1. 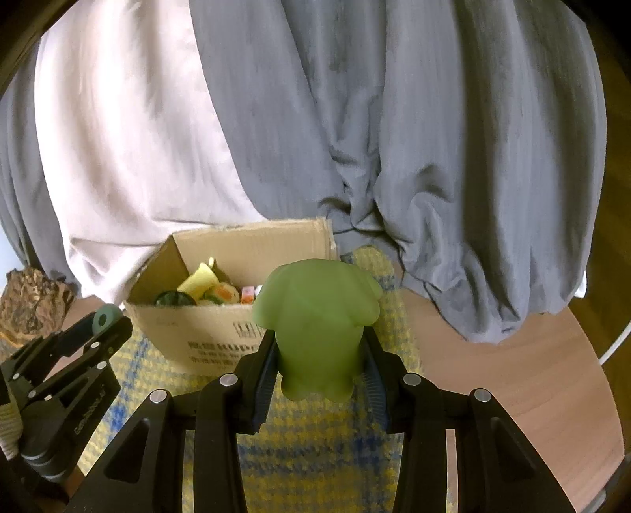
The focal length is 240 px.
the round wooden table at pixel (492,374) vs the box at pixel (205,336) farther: the round wooden table
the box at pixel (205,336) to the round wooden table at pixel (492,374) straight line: 0.383 m
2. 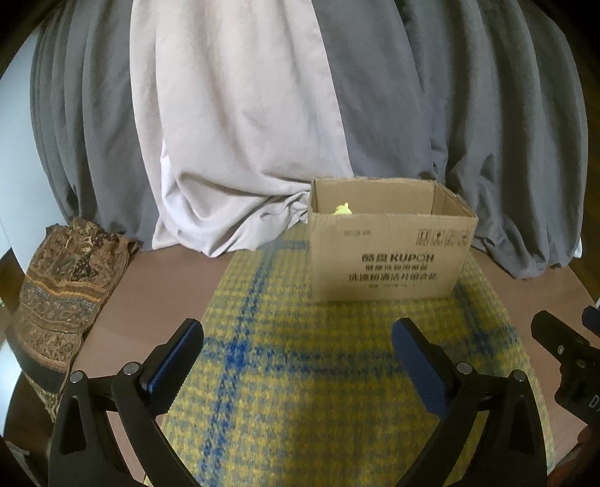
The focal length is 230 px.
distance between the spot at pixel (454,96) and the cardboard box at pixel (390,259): 0.452 m
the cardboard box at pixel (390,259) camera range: 0.289 m
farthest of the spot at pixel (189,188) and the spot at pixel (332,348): the spot at pixel (189,188)
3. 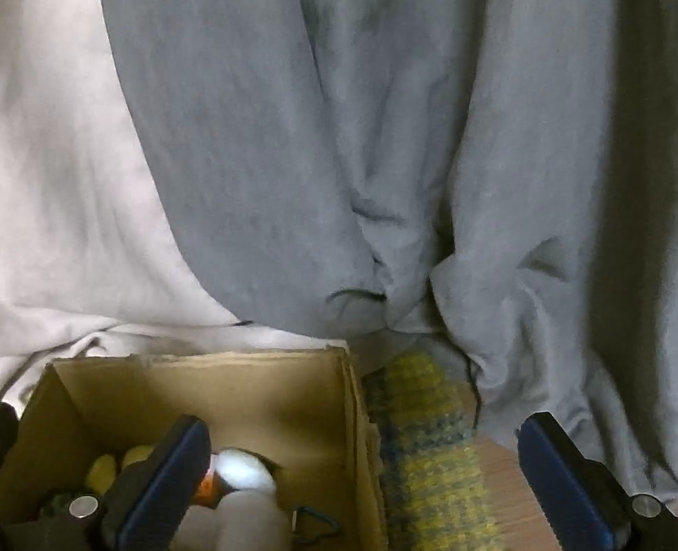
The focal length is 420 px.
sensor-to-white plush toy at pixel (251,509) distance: 0.270 m
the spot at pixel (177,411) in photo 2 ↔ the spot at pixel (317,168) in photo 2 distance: 0.499 m
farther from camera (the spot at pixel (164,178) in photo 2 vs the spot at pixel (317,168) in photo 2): the spot at pixel (317,168) in photo 2
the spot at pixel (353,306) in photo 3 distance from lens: 0.410 m
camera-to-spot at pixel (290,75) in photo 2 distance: 0.325 m
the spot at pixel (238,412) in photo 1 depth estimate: 0.064 m
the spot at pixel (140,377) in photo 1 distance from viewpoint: 0.287 m
